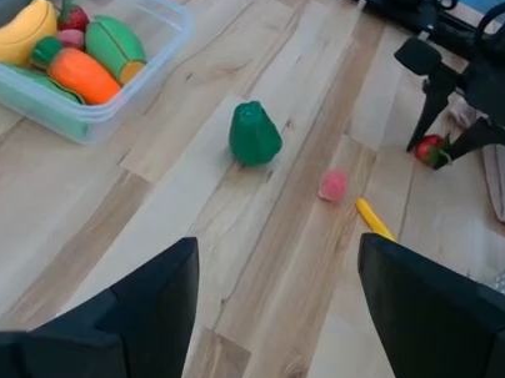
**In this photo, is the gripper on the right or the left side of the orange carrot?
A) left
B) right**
B)

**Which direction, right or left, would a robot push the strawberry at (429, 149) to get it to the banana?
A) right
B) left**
B)

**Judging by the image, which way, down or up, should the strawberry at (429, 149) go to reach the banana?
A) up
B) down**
A)

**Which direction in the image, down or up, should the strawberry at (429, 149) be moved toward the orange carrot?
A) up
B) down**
A)

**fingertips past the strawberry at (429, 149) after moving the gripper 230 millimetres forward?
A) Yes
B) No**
B)

